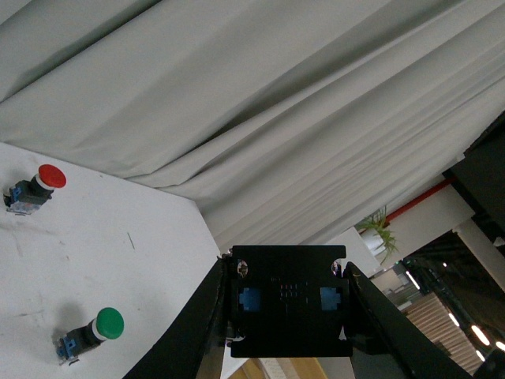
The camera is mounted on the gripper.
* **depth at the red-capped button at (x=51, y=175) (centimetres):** 41.7
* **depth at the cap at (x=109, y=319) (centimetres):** 36.7
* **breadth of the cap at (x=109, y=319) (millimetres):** 32
